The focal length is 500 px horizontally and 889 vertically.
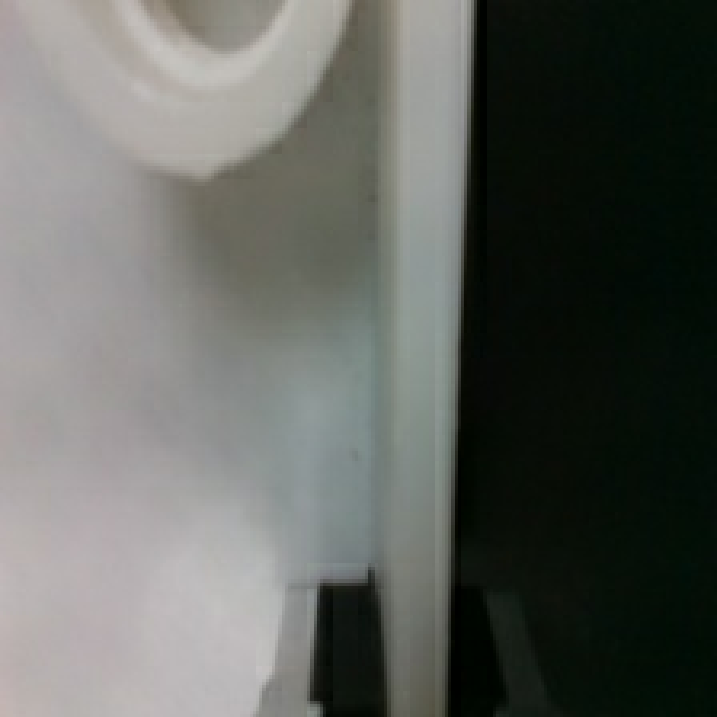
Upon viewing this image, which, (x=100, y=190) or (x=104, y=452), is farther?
(x=104, y=452)

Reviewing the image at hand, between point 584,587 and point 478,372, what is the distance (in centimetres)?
2.8

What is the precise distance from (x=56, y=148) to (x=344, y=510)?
0.152 ft

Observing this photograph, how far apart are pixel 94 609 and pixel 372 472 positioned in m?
0.051

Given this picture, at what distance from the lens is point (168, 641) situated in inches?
3.50

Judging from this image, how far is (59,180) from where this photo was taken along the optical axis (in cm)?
6.4

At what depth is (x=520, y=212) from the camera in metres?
0.071

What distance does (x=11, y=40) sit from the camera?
71 mm

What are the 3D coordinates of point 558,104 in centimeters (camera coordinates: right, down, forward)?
(3.0, -2.2, 7.8)

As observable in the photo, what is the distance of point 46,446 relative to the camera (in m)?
0.082

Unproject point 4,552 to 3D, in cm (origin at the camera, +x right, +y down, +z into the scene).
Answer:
(-6.0, 1.9, 8.4)

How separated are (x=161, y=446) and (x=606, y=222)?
7.6 cm

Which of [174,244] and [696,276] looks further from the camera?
[696,276]

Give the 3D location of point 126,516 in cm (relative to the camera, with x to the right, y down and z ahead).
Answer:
(-4.0, 1.6, 8.6)

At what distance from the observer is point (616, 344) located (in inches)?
3.41

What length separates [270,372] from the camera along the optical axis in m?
0.069

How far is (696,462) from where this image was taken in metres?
0.095

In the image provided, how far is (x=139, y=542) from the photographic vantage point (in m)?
0.086

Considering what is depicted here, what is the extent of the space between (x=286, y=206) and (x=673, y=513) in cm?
7.8

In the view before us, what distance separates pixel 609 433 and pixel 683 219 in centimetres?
2.6
